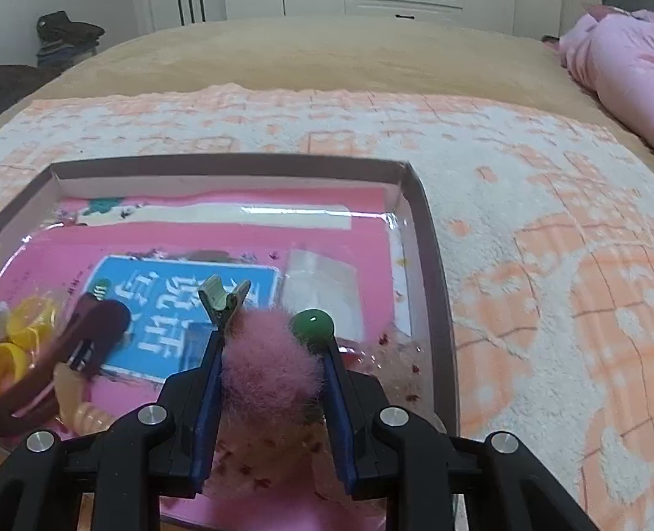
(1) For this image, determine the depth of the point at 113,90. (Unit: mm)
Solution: About 532 mm.
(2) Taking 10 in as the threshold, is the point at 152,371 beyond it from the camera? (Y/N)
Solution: N.
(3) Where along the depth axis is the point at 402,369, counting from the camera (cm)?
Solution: About 14.6 cm.
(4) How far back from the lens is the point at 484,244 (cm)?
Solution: About 23.5 cm.
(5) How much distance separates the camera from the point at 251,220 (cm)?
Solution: About 25.4 cm.
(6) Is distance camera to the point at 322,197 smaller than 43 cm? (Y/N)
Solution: Y.
